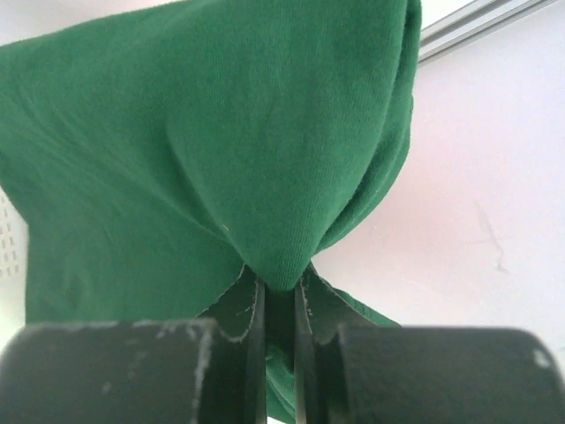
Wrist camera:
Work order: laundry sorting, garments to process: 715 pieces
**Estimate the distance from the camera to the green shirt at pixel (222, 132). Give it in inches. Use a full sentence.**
The distance between the lens and the green shirt at pixel (222, 132) is 4.9 inches.

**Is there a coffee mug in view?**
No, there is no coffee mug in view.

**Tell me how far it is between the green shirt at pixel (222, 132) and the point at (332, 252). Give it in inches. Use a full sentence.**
The actual distance between the green shirt at pixel (222, 132) and the point at (332, 252) is close to 17.1 inches.

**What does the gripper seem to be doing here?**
It seems to be holding and handling a piece of cloth, perhaps to move or fold it.

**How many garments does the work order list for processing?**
715 pieces

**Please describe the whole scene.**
A dark two-fingered gripper at the bottom pinches a piece of green fabric, which bunches up between the fingers and spreads out above them. Behind it is a pale, mostly plain surface with a grey metallic-looking strip at the upper right. Part of a white surface with small holes shows at the left edge.

